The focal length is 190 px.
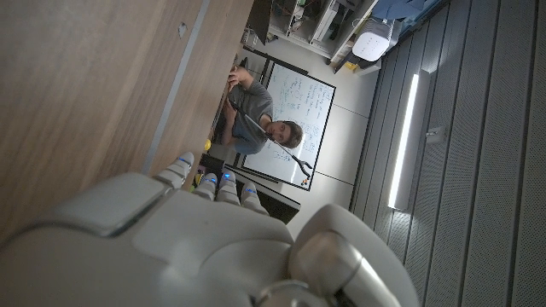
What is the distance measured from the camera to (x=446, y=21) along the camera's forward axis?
1.80m

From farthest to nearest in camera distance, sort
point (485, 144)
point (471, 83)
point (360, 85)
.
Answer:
point (360, 85) > point (471, 83) > point (485, 144)

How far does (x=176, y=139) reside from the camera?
11.94 inches

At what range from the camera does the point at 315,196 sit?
7.771 ft

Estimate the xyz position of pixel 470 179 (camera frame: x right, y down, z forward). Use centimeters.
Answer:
(132.0, 12.9, 124.1)

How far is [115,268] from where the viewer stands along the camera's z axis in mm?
52

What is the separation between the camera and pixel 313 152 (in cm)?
213.7

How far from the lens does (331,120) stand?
8.273 ft

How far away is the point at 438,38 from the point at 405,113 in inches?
30.89

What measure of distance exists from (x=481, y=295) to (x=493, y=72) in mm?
1311

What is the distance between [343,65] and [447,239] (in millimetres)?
2165

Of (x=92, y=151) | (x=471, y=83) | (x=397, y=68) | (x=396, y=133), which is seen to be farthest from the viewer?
(x=397, y=68)

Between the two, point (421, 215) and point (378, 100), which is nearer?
point (421, 215)

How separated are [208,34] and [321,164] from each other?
2.28 metres

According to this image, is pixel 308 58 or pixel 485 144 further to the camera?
pixel 308 58

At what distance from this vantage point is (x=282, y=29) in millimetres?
2310

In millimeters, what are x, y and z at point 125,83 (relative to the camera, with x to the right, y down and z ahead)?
(-123, -60, 162)

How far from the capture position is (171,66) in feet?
0.74

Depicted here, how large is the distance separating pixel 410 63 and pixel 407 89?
1.011 feet

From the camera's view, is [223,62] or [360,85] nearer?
[223,62]

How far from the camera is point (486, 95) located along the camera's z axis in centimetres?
129.4

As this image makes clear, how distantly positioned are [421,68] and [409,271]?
179.0 cm

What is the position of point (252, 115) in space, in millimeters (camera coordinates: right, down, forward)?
(-127, -305, 1461)
